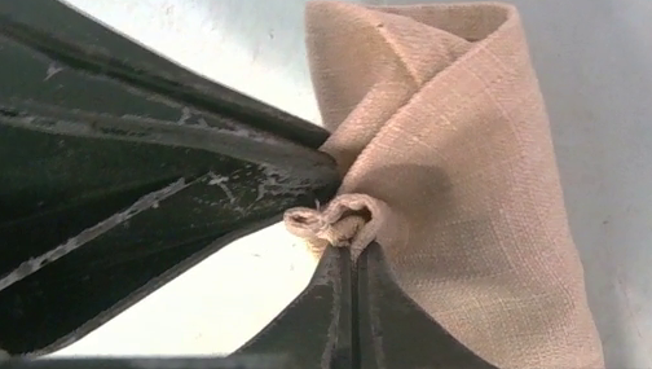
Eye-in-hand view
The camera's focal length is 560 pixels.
Pixel (x=62, y=51) and pixel (x=651, y=258) differ in depth, and the closer of them is pixel (x=62, y=51).
A straight line from pixel (x=616, y=36) to pixel (x=558, y=282) would be 6 cm long.
Between pixel (x=23, y=36) and pixel (x=558, y=282), the object deeper in the scene is pixel (x=558, y=282).
Pixel (x=264, y=267) has a depth from the camera of 21 cm.
